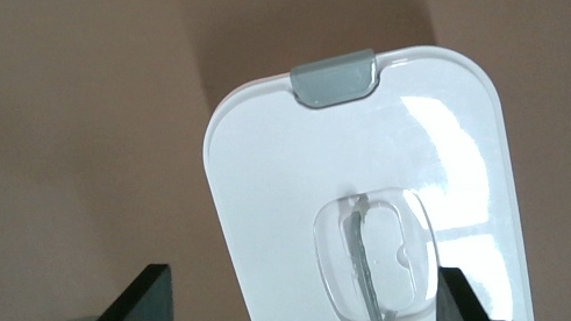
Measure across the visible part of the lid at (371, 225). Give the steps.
Real size ≈ 23.7 cm
Endpoints: (232, 258), (514, 193)
Apparent size = √((514 − 232)² + (258 − 193)²) = 289 px
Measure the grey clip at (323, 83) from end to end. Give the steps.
Real size ≈ 6.4 cm
Endpoints: (293, 91), (376, 71)
Apparent size = √((376 − 293)² + (91 − 71)²) = 85 px
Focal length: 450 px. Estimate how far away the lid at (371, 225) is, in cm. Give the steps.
Depth = focal length × real size / apparent size = 450 × 23.7 / 289 = 36.9 cm
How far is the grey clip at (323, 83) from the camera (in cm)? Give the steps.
Depth = focal length × real size / apparent size = 450 × 6.4 / 85 = 33.9 cm
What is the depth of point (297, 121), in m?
0.346
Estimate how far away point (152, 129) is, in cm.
51.6
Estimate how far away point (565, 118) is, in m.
0.493
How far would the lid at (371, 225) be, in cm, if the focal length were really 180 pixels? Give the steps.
Depth = focal length × real size / apparent size = 180 × 23.7 / 289 = 14.8 cm
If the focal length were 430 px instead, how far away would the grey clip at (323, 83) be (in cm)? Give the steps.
Depth = focal length × real size / apparent size = 430 × 6.4 / 85 = 32.4 cm
